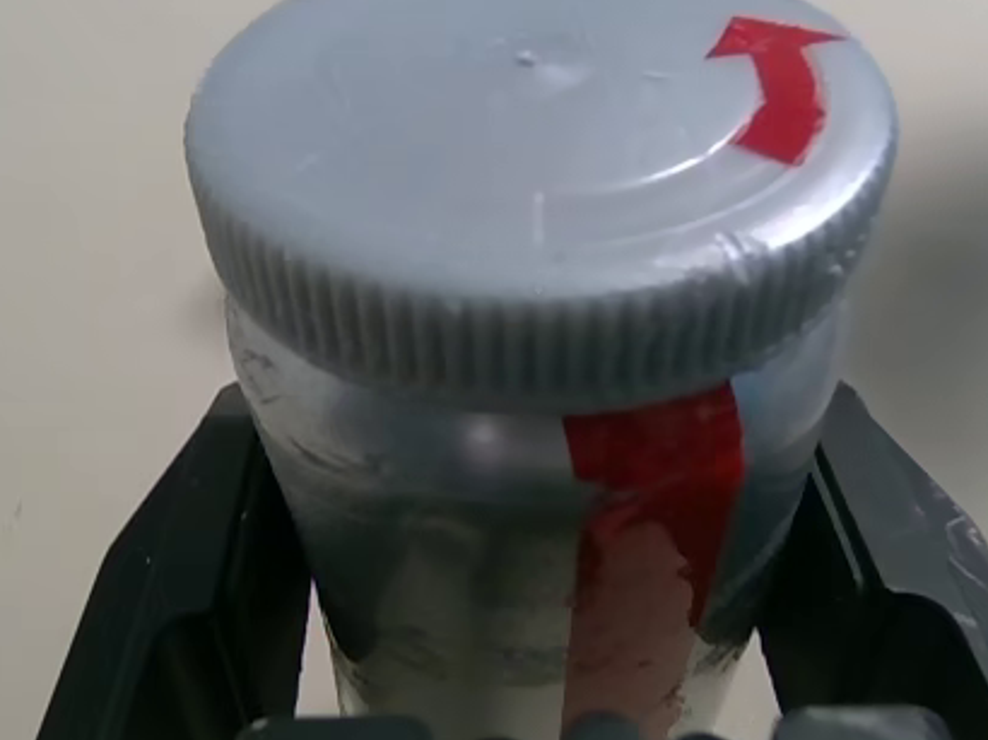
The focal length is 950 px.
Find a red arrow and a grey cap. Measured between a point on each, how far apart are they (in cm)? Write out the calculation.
Red arrow: at (779, 131), depth ≈ 6.6 cm
Grey cap: at (533, 174), depth ≈ 6.3 cm
Offset across the image ≈ 1.8 cm
Depth offset = 6.6 − 6.3 = 0.3 cm
Distance = √(offset across the image² + depth offset²) = √(1.8² + 0.3²) = 1.8 cm
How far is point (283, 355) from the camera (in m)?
0.068
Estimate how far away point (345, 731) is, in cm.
6.3
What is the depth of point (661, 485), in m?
0.067
